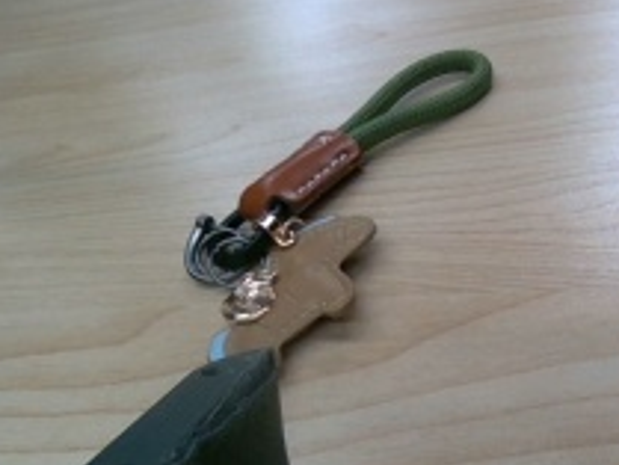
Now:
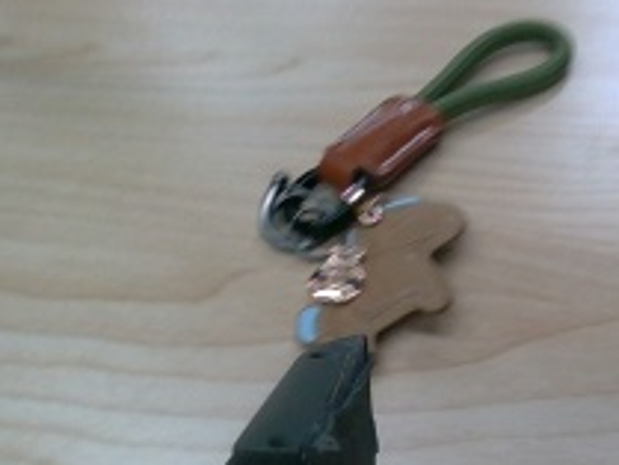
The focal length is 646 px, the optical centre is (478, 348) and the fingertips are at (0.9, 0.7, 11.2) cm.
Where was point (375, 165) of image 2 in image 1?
[289, 194]
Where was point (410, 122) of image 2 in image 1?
[327, 152]
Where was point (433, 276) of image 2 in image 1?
[340, 283]
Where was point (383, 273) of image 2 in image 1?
[293, 288]
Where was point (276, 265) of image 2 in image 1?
[201, 299]
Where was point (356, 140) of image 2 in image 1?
[275, 176]
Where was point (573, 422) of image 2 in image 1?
[488, 406]
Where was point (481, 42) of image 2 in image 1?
[403, 76]
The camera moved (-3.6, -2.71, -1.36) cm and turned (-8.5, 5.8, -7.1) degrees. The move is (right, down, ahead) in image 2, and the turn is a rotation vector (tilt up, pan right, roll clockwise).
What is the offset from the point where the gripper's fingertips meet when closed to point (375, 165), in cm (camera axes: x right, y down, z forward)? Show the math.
In image 1: (289, 194)
Lens distortion: small
Without the rotation = (289, 194) rotated by (8.5, -5.8, 7.1) degrees = (232, 52)
Shift in x = 232 - 375 = -143 px
Pixels from centre = 232 - 478 = -246 px
Depth = (focal length × move right - pixels from centre × move ahead) / shift = (646 × (-3.6) - (-246) × (-1.36)) / (-143) = (-2325.6 - 334.56) / (-143) = -2660.16 / (-143) = 18.6 cm
Right of the camera = (x - centre x) × depth / focal length = (375 - 478) × 18.6 / 646 = -3.0 cm
Down from the camera = (y - centre y) × depth / focal length = (165 - 348) × 18.6 / 646 = -5.3 cm
From the fingertips = (right, down, depth) - fingertips = (-3.0, -5.3, 18.6) - (0.9, 0.7, 11.2) = (-3.9, -6.0, 7.4) cm
Between the fingers? no
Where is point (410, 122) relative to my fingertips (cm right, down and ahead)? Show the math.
In image 1: (327, 152)
Lens distortion: small
Without the rotation = (327, 152) rotated by (8.5, -5.8, 7.1) degrees = (279, 11)
Shift in x = 279 - 410 = -131 px
Pixels from centre = 279 - 478 = -199 px
Depth = (focal length × move right - pixels from centre × move ahead) / shift = (646 × (-3.6) - (-199) × (-1.36)) / (-131) = (-2325.6 - 270.64) / (-131) = -2596.24 / (-131) = 19.8 cm
Right of the camera = (x - centre x) × depth / focal length = (410 - 478) × 19.8 / 646 = -2.1 cm
Down from the camera = (y - centre y) × depth / focal length = (122 - 348) × 19.8 / 646 = -6.9 cm
From the fingertips = (right, down, depth) - fingertips = (-2.1, -6.9, 19.8) - (0.9, 0.7, 11.2) = (-3.0, -7.6, 8.6) cm
Between the fingers? no
